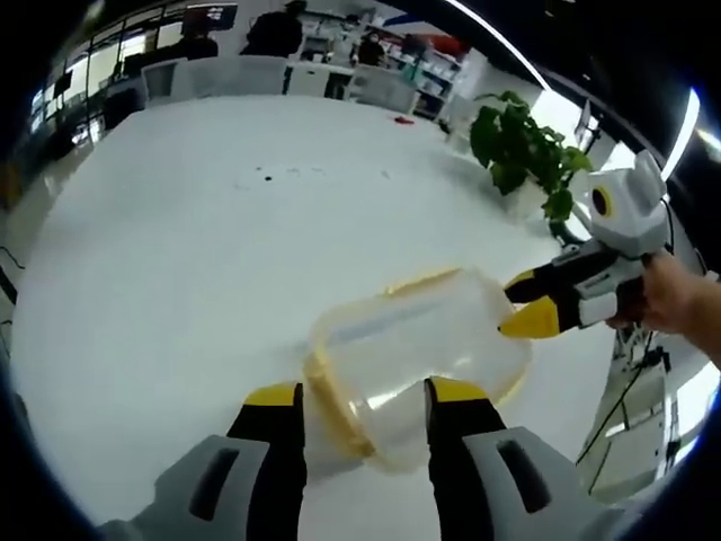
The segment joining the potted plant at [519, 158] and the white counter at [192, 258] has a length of 620 mm.
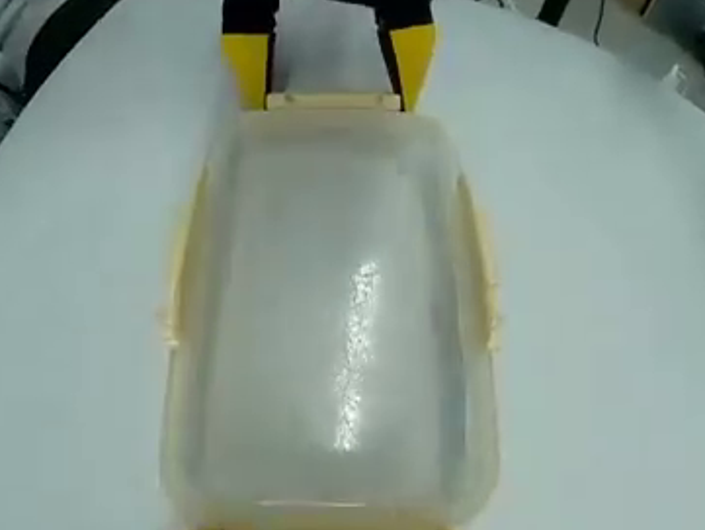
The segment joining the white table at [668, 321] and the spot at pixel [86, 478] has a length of 304 mm.
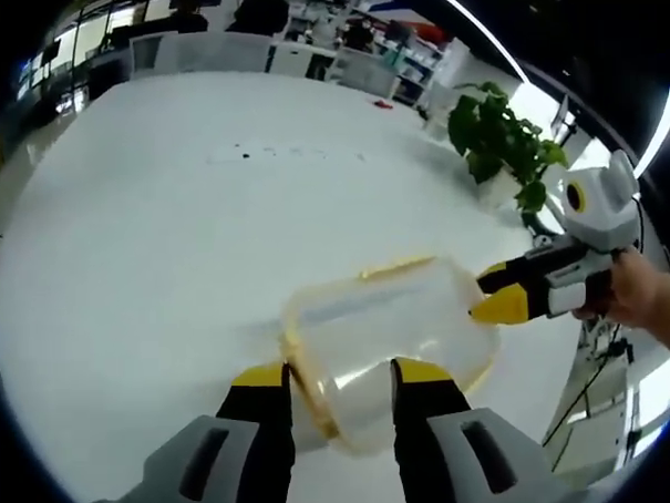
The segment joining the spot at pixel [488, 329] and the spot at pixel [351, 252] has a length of 168 mm.
